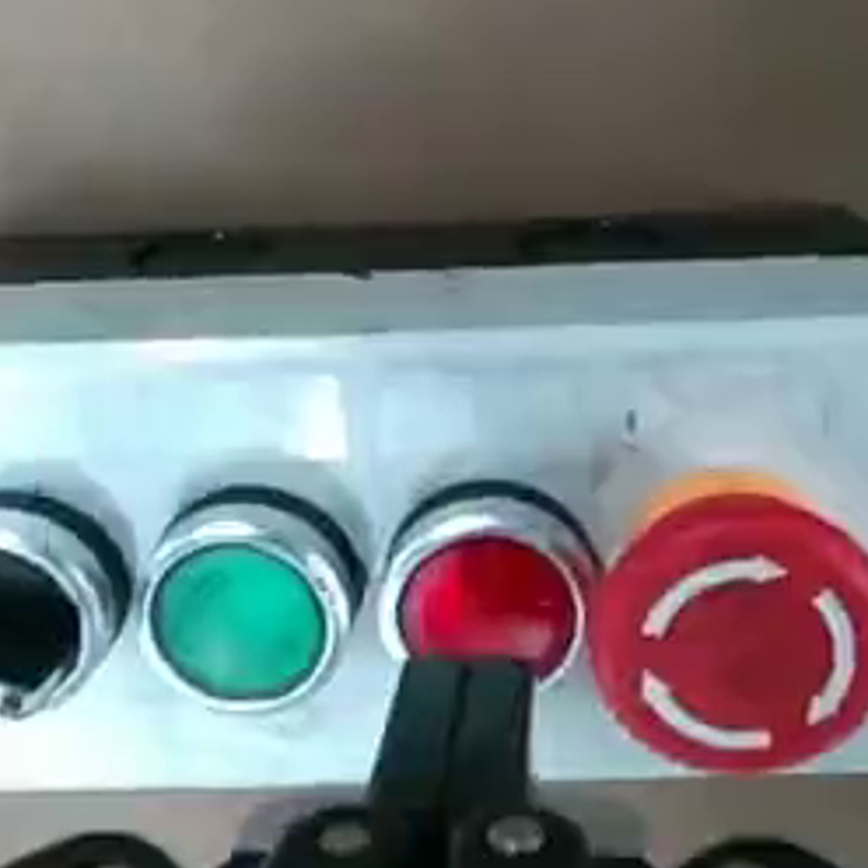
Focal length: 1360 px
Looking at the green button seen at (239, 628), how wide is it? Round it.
2 centimetres.
